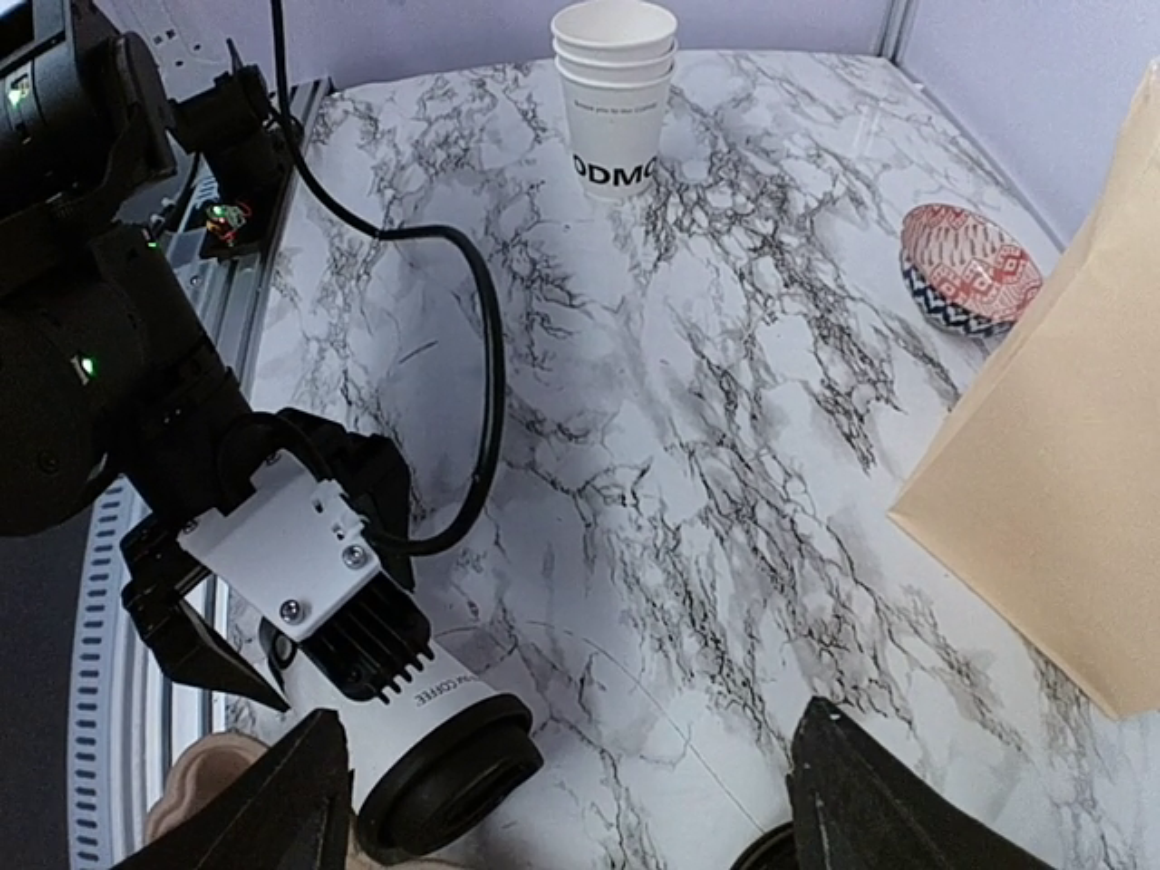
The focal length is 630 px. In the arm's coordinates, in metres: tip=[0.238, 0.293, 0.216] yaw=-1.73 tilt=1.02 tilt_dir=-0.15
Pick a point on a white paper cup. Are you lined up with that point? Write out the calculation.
White paper cup: pixel (613, 118)
Where the gripper would land if lowered straight down: (579, 772)
Error right in the picture ≈ 0.035 m
Error up in the picture ≈ 0.396 m
Picture right, in the arm's axes = (cos(yaw), sin(yaw)) = (cos(-1.73), sin(-1.73)) = (-0.159, -0.987)
Picture up, in the arm's axes = (-sin(yaw), cos(yaw)) = (0.987, -0.159)
Move = error right × picture right + error up × picture up = 0.035 × (-0.159, -0.987) + 0.396 × (0.987, -0.159) = (0.385, -0.098) m
Goal = tip + move = (0.238, 0.293) + (0.385, -0.098) = (0.623, 0.195) m
Distance to move = √(0.385² + (-0.098)²) = 0.397 m
Lined up (within 0.02 m)? 0.397 ≥ 0.02, so no
